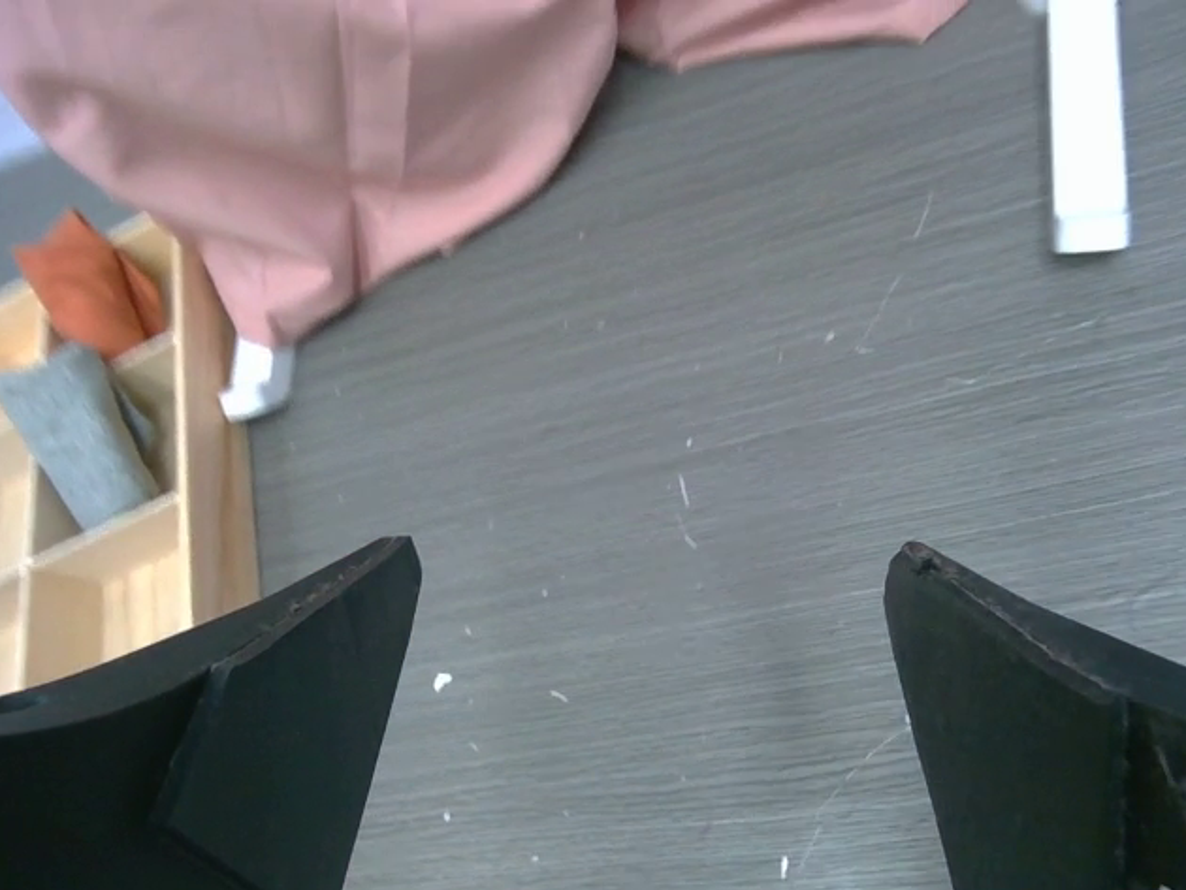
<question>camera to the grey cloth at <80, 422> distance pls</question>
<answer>18.1 inches.</answer>
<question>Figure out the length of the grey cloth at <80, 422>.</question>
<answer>3.8 inches.</answer>
